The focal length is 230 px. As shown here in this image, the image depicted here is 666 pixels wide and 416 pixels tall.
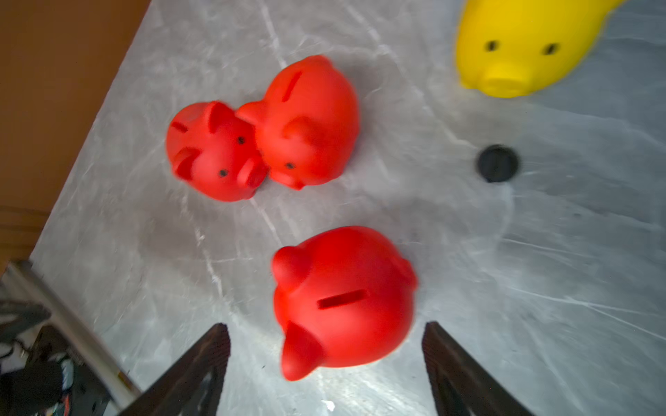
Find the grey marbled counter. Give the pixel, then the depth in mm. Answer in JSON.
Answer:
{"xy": [540, 288], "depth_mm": 201}

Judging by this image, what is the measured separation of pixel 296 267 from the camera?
162 millimetres

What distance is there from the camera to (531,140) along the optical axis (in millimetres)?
225

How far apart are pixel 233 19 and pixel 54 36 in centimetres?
34.3

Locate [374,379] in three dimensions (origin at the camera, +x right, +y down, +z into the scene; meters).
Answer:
(0.048, 0.159, 0.227)

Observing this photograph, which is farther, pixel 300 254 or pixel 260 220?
pixel 260 220

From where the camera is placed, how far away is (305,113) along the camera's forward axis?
19.7 centimetres

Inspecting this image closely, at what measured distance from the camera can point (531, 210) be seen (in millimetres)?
214

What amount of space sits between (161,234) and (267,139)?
0.878ft

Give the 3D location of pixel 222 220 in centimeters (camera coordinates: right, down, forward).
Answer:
(-14.5, 2.2, 32.7)

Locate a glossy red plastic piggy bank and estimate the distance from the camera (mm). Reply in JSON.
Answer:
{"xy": [341, 281], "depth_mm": 157}

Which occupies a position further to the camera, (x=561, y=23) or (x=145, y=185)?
(x=145, y=185)

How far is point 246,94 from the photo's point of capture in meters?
0.362

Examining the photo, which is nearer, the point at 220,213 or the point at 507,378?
the point at 507,378

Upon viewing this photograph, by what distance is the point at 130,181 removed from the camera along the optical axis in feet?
1.348

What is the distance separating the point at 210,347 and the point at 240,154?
0.193 meters

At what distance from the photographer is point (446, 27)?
27.8cm

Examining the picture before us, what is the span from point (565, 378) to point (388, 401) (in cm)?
14.2

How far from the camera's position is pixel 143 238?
37.1cm
